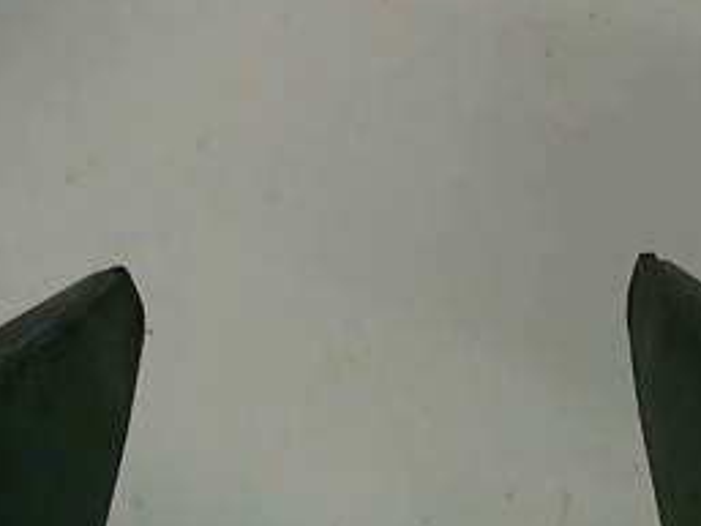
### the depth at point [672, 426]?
~0.126 m

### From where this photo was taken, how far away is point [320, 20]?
~0.364 m

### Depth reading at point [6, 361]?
~0.110 m

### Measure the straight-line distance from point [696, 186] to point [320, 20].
~0.142 m

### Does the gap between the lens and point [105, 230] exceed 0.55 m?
no

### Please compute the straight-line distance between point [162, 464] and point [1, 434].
~0.253 m

